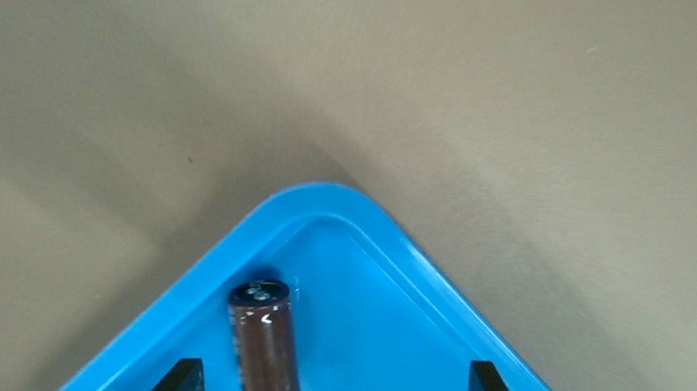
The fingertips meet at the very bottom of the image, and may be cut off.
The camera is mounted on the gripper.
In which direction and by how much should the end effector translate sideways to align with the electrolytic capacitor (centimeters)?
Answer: Left by 3.4 cm
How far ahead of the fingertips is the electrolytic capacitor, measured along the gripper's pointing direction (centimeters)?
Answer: 3.9 cm
